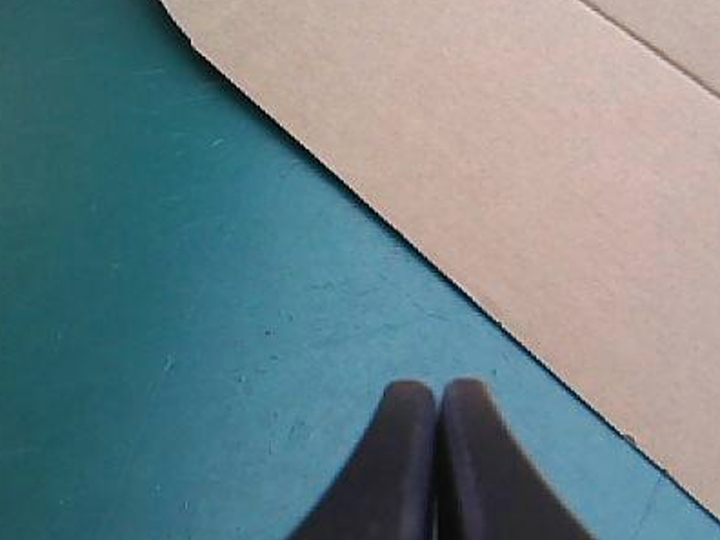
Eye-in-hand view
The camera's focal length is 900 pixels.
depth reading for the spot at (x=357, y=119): 0.298 metres
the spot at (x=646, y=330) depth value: 0.265 metres
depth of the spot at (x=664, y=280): 0.272 metres
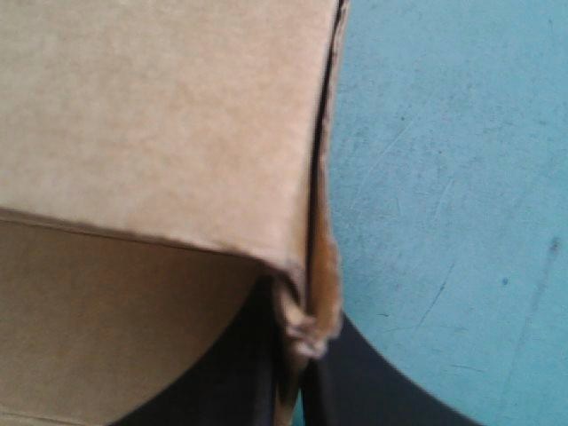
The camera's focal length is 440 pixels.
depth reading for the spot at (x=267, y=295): 0.105 metres
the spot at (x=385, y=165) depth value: 0.273 metres
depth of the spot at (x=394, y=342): 0.257 metres
